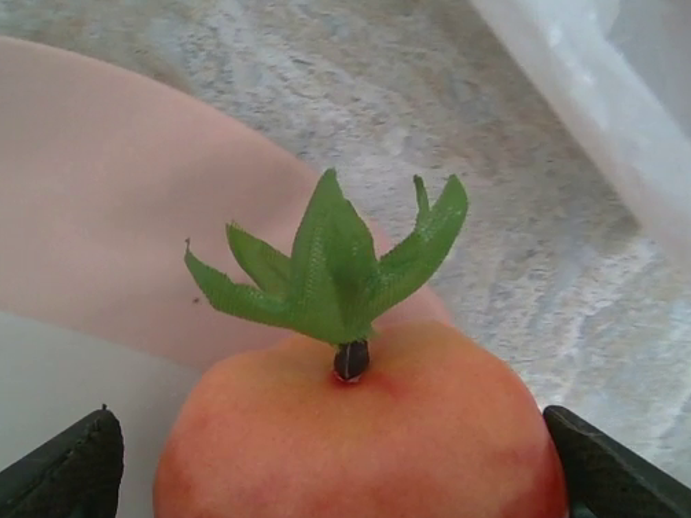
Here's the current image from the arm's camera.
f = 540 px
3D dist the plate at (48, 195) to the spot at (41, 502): 0.06 m
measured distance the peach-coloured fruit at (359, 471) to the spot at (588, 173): 0.09 m
